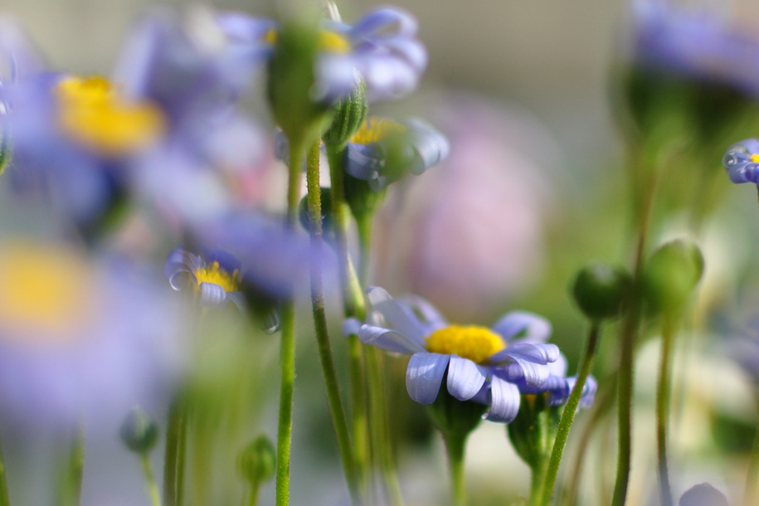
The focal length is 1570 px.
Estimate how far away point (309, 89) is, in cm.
20.2
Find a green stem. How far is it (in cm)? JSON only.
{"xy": [624, 466], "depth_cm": 22.2}
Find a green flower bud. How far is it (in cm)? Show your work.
Pixel: (296, 83)
Opposite edges: (292, 20), (303, 152)
Apparent span = sqrt((303 - 292)^2 + (152 - 20)^2) = 132 px
Physical span ≈ 1.7 cm
Distance from the camera = focal length * physical span / apparent span = 1570 * 1.7 / 132 = 20.2 cm
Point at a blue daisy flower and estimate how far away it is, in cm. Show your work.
Pixel: (464, 352)
Opposite edges: (347, 323), (550, 377)
Apparent span = sqrt((550 - 347)^2 + (377 - 323)^2) = 210 px
Physical span ≈ 3.3 cm
Distance from the camera = focal length * physical span / apparent span = 1570 * 3.3 / 210 = 24.7 cm
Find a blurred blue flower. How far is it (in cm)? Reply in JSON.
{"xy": [54, 335], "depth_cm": 16.5}
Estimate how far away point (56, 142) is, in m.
0.17
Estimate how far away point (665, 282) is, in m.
0.21
